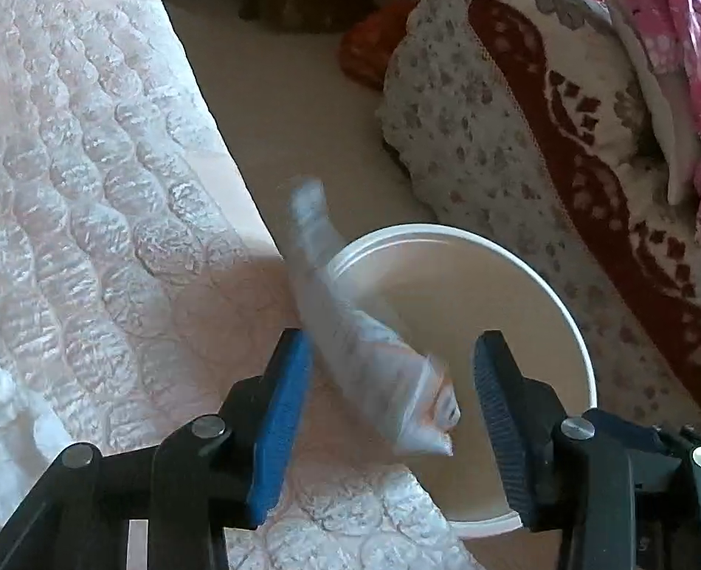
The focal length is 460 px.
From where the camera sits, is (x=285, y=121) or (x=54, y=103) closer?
(x=54, y=103)

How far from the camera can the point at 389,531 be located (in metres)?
0.18

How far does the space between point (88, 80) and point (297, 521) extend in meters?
0.32

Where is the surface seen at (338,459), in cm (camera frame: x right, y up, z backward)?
(-0.6, -7.7, -19.1)

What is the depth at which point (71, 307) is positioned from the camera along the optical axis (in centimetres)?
19.1

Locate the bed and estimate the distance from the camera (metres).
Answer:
[51,166], 0.227 metres

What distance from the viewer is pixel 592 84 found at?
534mm

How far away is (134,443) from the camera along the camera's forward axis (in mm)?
169

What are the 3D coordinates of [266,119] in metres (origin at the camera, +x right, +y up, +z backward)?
(-0.201, 0.379, -1.005)

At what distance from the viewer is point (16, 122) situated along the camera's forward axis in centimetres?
23.5

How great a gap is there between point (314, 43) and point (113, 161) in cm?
119.2

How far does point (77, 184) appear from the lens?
0.23 meters

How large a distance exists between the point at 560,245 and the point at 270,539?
601 mm

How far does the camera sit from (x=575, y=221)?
0.57 metres

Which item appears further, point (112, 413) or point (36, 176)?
point (36, 176)

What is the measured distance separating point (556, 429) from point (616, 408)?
682 millimetres

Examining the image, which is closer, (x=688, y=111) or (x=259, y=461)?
(x=259, y=461)

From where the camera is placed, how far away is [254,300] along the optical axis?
224 millimetres
